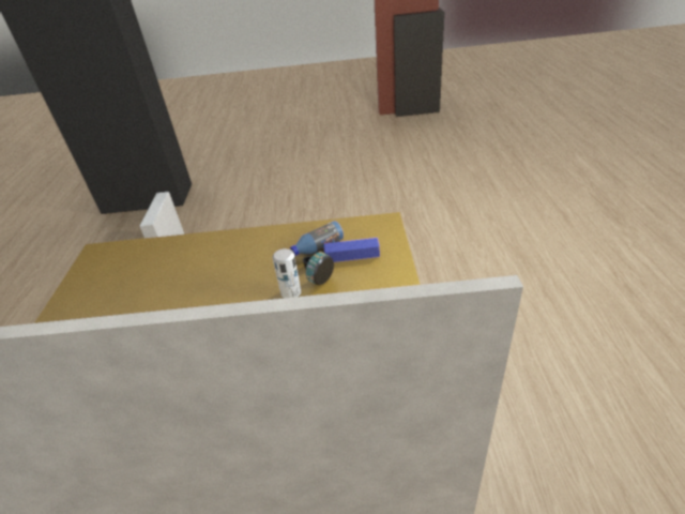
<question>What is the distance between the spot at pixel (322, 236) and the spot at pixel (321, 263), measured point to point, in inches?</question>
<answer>6.0</answer>
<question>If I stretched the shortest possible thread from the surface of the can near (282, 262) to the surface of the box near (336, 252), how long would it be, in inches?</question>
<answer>4.8</answer>
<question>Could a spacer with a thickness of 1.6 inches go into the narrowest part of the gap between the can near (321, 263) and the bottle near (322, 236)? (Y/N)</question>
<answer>Y</answer>
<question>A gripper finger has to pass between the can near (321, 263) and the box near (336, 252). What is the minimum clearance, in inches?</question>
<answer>1.3</answer>
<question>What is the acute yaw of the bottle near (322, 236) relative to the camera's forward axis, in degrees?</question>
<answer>59</answer>
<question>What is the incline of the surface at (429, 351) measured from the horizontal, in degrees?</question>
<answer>90</answer>
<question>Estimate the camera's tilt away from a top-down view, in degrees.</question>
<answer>52</answer>
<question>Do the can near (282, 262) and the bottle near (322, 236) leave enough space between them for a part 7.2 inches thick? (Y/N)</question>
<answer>N</answer>
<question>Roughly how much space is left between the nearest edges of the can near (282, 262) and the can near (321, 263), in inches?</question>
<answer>0.9</answer>
